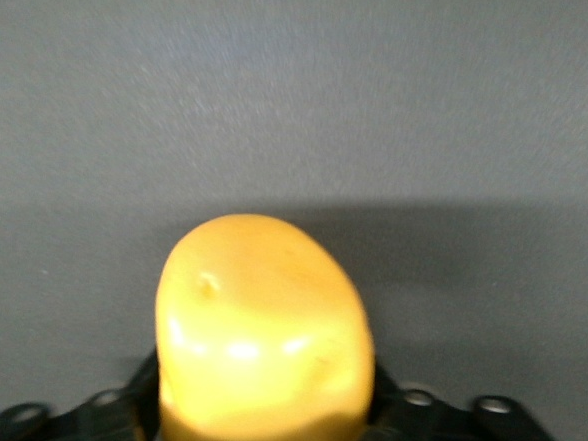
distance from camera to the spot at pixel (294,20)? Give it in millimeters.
roughly 131 mm
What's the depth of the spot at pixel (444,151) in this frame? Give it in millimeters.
roughly 134 mm
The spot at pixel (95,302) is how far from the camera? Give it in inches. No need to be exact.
roughly 6 in
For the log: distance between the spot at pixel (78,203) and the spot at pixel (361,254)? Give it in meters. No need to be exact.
roughly 0.11 m
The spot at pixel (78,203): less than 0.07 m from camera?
no
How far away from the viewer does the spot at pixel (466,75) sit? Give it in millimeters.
roughly 131 mm
